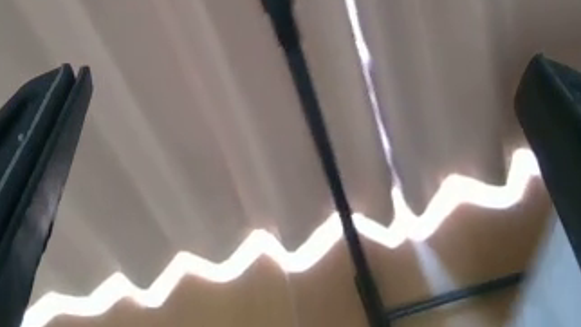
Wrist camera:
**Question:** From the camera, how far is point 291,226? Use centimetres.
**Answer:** 127.1 cm

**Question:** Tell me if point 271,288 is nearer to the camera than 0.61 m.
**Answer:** no

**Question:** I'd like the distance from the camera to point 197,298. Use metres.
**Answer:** 1.312 m

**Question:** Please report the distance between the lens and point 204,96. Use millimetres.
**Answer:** 1005 mm

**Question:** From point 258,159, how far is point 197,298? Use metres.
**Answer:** 0.390 m

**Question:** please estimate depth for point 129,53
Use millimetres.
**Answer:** 907 mm

